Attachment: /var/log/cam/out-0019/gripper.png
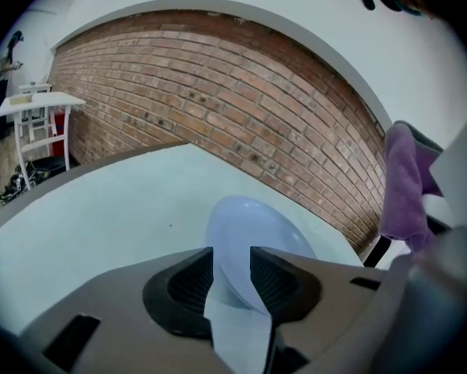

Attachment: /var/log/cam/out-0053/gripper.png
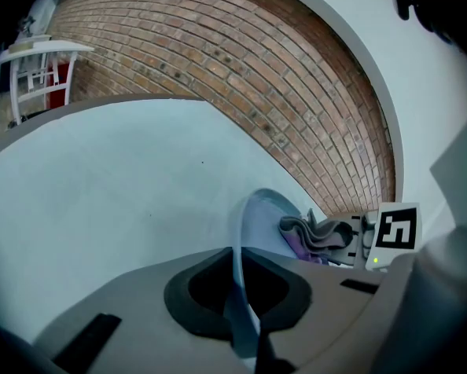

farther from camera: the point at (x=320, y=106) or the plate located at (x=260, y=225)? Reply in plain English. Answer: It would be the point at (x=320, y=106).
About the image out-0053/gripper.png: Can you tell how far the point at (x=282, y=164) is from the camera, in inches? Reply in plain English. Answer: I'd say 23.9 inches.
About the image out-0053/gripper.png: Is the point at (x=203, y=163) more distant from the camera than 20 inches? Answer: no
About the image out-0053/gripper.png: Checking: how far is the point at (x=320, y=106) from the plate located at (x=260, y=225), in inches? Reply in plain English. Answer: Roughly 24.4 inches.
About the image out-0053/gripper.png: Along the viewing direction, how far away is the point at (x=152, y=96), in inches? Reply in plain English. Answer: 7.9 inches from the camera.
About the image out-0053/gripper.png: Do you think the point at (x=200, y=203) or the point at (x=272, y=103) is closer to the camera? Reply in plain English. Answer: The point at (x=200, y=203) is the nearer one.
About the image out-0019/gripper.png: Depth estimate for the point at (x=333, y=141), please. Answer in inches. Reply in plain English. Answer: Looks like 18.0 inches.
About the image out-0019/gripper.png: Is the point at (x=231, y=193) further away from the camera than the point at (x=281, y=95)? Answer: no
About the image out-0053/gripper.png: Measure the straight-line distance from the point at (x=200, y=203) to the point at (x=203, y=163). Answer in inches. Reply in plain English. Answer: Looks like 3.0 inches.
